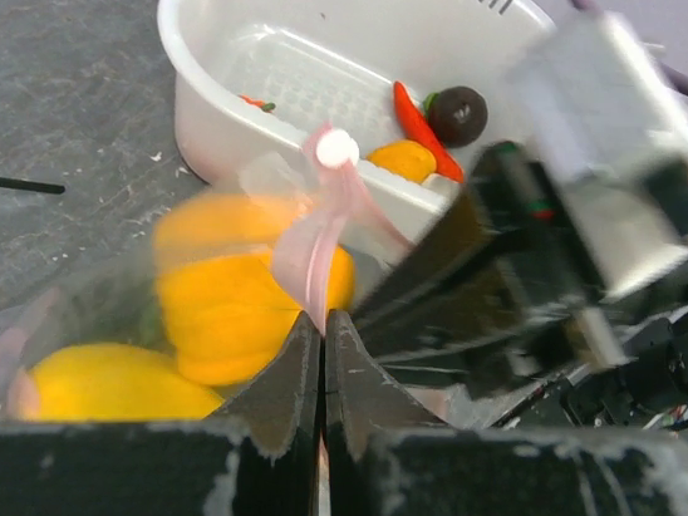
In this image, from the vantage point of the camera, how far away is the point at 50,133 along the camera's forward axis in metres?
0.444

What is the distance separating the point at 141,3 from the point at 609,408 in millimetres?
611

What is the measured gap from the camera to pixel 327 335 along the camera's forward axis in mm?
123

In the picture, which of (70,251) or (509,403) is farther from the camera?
(509,403)

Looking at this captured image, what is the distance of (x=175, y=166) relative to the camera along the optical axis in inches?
18.70

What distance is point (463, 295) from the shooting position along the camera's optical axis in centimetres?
17.3

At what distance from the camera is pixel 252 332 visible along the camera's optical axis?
0.709ft

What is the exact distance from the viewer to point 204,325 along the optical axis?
214 millimetres

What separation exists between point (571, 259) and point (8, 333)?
37.0 cm

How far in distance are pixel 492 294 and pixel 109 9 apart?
51.3 centimetres

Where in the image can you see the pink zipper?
(315, 244)

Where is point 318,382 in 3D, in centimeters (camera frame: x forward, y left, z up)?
(10.0, 0.5, -2.3)

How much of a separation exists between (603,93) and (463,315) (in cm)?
8.1

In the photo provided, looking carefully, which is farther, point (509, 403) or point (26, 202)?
point (509, 403)

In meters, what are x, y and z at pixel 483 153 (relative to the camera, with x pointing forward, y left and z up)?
(0.175, -0.045, 0.034)

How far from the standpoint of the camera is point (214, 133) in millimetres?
384

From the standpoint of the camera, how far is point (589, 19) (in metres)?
0.116

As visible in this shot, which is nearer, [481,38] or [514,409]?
[514,409]
